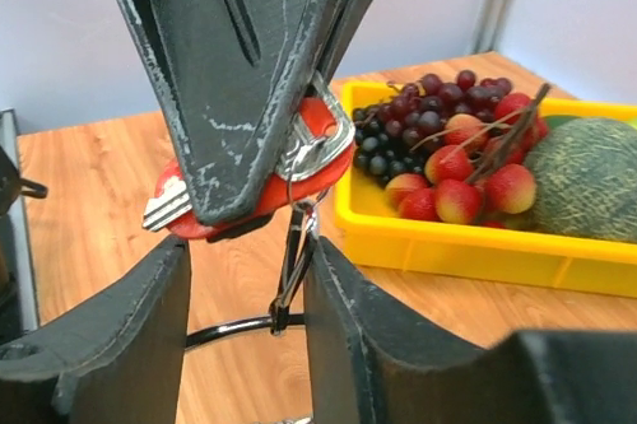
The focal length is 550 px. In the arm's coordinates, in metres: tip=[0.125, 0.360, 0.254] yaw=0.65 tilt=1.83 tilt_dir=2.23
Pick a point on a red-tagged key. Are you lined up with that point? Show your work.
Red-tagged key: at (189, 223)
Where the gripper would land, going straight down: (223, 250)
Error right in the picture: about -0.006 m
Error up in the picture: about -0.017 m, after correcting for the viewing angle (in raw pixels, the point is above the landing spot)
Picture right, in the arm's axes = (cos(yaw), sin(yaw)) = (cos(0.65), sin(0.65)) = (0.796, 0.605)
Picture up, in the arm's axes = (-sin(yaw), cos(yaw)) = (-0.605, 0.796)
Move = error right * picture right + error up * picture up = -0.006 * (0.796, 0.605) + (-0.017) * (-0.605, 0.796) = (0.006, -0.017) m
Goal = tip + move = (0.125, 0.360) + (0.006, -0.017) = (0.131, 0.343) m
Distance to move = sqrt(0.006^2 + (-0.017)^2) = 0.018 m
Lined up (within 0.02 m)? 0.018 < 0.02, so yes
